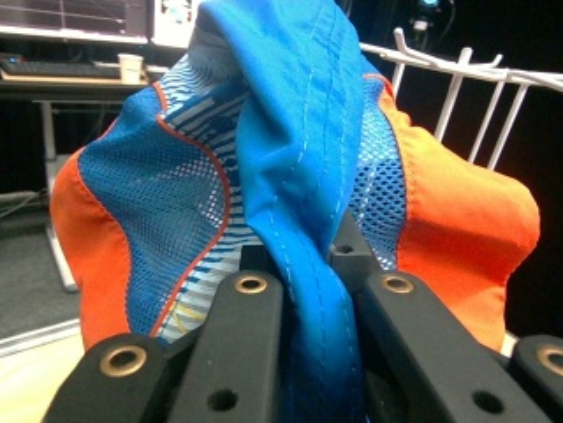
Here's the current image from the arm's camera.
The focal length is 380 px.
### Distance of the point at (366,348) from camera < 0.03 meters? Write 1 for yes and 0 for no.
0

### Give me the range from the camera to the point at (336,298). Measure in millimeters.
The camera sees the point at (336,298) at a depth of 79 millimeters.

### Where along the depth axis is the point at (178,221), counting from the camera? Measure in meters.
Along the camera's viewing axis, the point at (178,221) is 0.125 meters out.

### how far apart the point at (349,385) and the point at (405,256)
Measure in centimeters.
The distance of the point at (349,385) from the point at (405,256) is about 6.5 centimeters.

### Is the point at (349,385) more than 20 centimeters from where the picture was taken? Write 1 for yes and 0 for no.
0

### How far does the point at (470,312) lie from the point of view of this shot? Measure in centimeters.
The camera sees the point at (470,312) at a depth of 13.6 centimeters.

